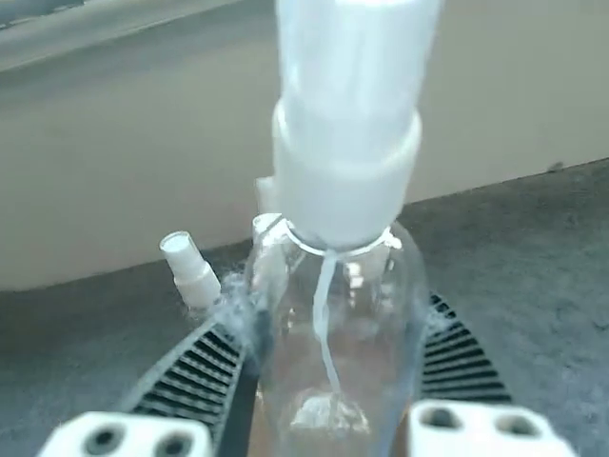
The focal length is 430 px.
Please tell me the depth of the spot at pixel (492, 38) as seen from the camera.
About 387 millimetres
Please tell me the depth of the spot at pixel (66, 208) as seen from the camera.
About 494 millimetres
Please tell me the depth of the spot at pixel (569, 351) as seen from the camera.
About 275 millimetres
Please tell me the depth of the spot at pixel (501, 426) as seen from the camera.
About 74 millimetres
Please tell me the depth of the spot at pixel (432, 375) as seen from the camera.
About 90 millimetres
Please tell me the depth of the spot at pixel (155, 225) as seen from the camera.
About 501 millimetres
